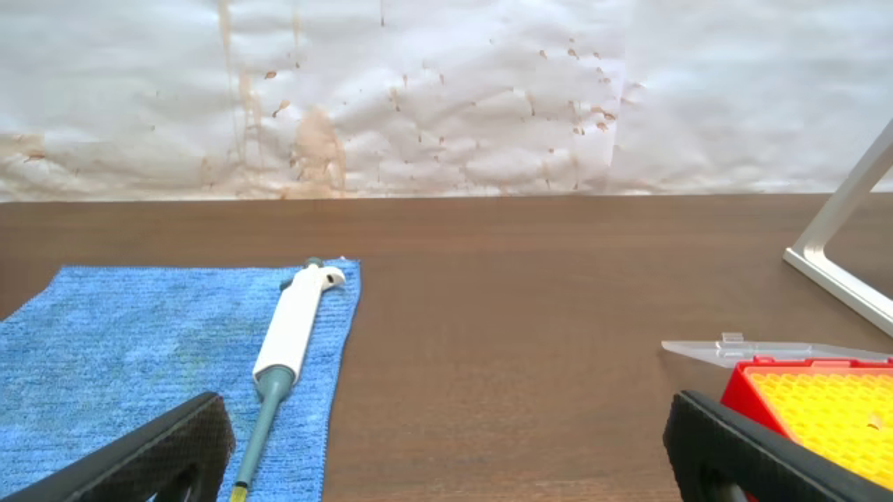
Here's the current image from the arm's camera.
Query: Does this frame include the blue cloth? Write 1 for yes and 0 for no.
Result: 1
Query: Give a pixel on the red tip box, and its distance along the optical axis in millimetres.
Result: (823, 406), 241 mm
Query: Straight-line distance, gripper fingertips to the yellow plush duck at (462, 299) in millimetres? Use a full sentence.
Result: There isn't a yellow plush duck in this view.
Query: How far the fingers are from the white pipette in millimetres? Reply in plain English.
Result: Straight-line range from the fingertips to the white pipette: 263 mm.
